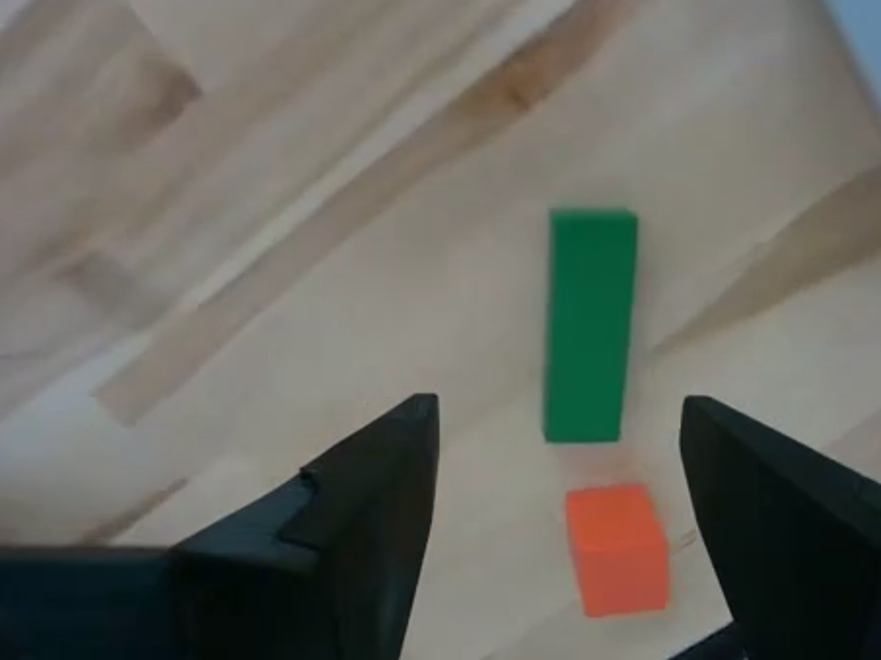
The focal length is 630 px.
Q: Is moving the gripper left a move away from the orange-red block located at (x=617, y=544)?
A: Yes.
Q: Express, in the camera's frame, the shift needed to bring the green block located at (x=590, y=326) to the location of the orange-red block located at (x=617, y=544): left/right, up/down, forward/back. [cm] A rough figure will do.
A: Right by 1 centimeter, then down by 7 centimeters, then forward by 1 centimeter.
